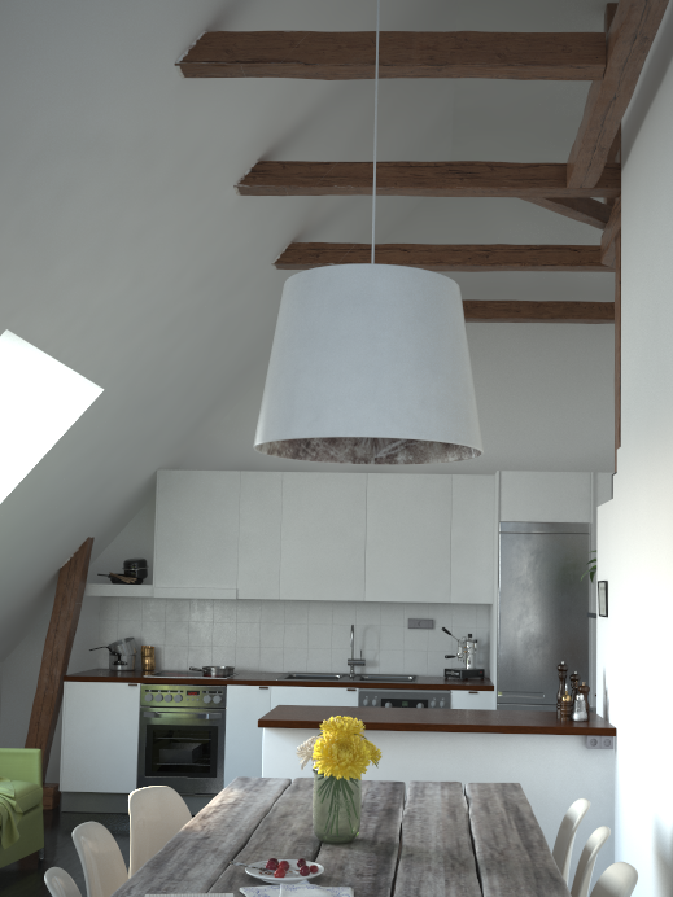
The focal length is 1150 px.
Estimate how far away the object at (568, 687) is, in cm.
574.7
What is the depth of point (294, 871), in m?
2.981
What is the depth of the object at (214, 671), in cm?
816.5
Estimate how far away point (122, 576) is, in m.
8.357
